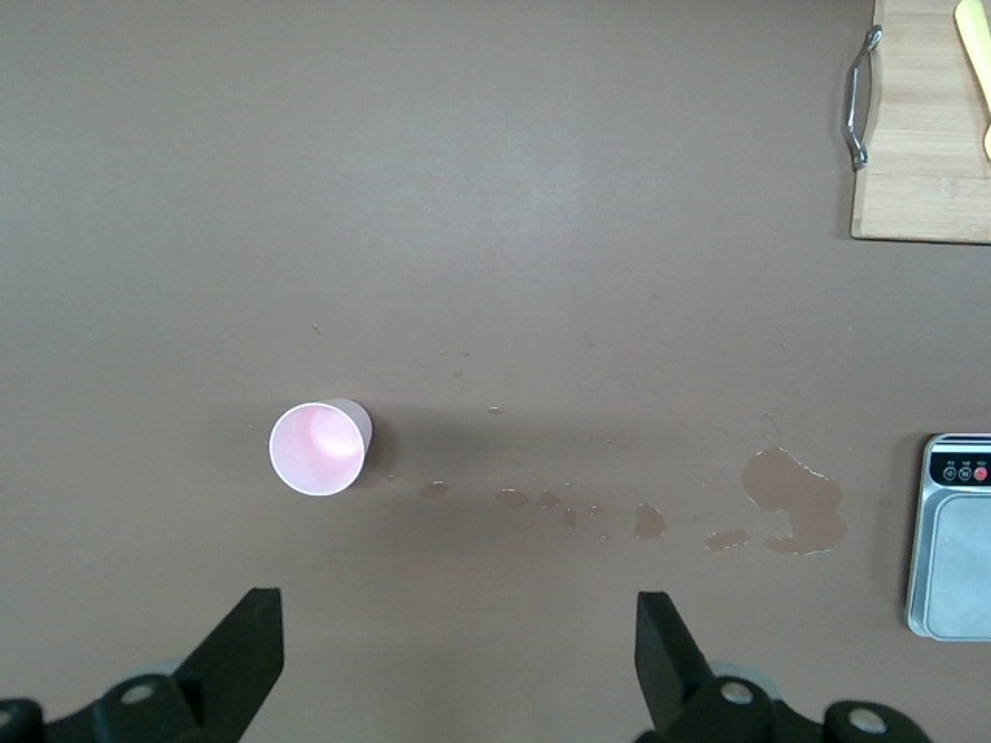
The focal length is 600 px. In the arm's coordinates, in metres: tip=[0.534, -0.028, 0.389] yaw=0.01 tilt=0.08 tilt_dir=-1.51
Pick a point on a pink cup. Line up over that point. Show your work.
Pink cup: at (318, 445)
Going straight down, the gripper lands at: (487, 374)
Error right in the image ≈ -0.158 m
Error up in the image ≈ -0.060 m
Image right, in the arm's axes = (cos(yaw), sin(yaw)) = (cos(0.01), sin(0.01)) = (1.000, 0.010)
Image up, in the arm's axes = (-sin(yaw), cos(yaw)) = (-0.010, 1.000)
Move = error right × image right + error up × image up = -0.158 × (1.000, 0.010) + (-0.060) × (-0.010, 1.000) = (-0.157, -0.062) m
Target = tip + move = (0.534, -0.028) + (-0.157, -0.062) = (0.377, -0.090) m
Length of the move = √((-0.157)² + (-0.062)²) = 0.169 m
Lined up to begin with (within 0.02 m)? 0.169 ≥ 0.02, so no
